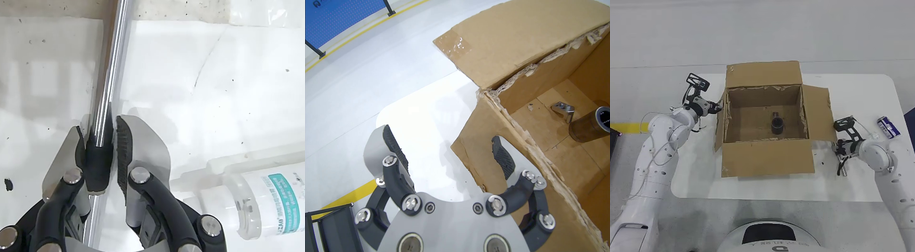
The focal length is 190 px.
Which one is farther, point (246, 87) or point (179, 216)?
point (246, 87)

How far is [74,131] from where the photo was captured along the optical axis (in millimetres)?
111

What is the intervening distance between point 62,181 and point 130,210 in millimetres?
33

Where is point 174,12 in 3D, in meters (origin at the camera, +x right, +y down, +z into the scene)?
(0.012, -0.065, 0.109)

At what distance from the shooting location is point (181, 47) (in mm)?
114

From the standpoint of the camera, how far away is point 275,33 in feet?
0.373

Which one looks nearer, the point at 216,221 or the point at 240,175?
the point at 216,221

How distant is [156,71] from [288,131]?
0.315 feet

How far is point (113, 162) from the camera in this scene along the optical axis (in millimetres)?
131

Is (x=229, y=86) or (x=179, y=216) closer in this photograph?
(x=179, y=216)

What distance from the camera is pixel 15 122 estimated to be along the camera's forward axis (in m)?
0.124

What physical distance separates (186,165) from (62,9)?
0.126 meters

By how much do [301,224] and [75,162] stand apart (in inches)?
4.99

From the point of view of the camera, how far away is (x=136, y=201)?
0.268ft

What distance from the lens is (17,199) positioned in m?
0.142

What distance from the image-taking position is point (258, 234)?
10.9 cm

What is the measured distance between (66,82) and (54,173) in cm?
6.0

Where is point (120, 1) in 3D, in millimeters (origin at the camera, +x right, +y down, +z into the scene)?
(-17, -65, 98)

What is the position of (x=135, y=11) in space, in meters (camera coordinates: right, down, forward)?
(-0.010, -0.066, 0.108)

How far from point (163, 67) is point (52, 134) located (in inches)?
3.44

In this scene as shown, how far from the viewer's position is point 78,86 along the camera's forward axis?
4.67 inches
